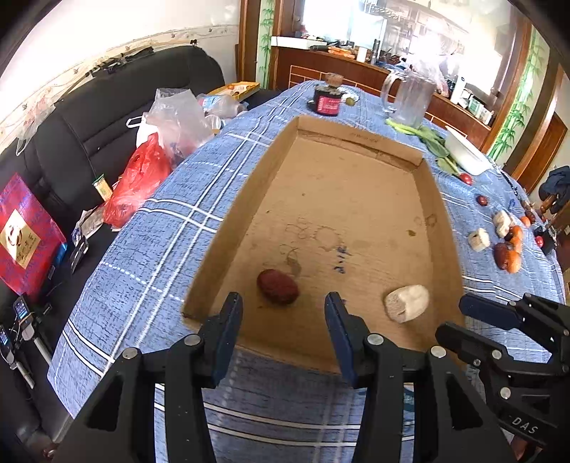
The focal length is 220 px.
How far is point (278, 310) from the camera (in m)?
0.156
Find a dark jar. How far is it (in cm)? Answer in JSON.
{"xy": [327, 99], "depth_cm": 35.4}
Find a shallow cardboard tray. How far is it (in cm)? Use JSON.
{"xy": [231, 228], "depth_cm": 16.7}
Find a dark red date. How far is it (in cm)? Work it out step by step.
Position in the image: (277, 287)
Edge pixels: (257, 277), (297, 297)
Span in the image = sqrt((297 - 257)^2 + (297 - 277)^2) = 45 px
Actual span: about 3.2 cm
Distance from the camera = focal length * actual span / span in the image = 220 * 3.2 / 45 = 15.6 cm
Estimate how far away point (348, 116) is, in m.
0.396
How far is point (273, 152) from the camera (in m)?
0.231
